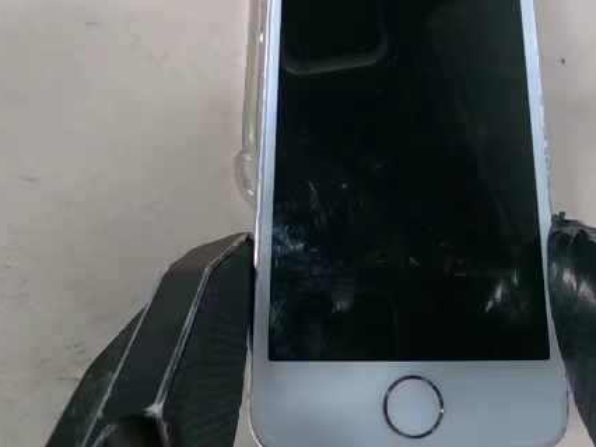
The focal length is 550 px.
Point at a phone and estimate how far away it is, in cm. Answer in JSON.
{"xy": [405, 341], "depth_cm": 9.2}
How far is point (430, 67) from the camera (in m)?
0.105
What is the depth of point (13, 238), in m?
0.108
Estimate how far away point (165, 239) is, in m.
0.110
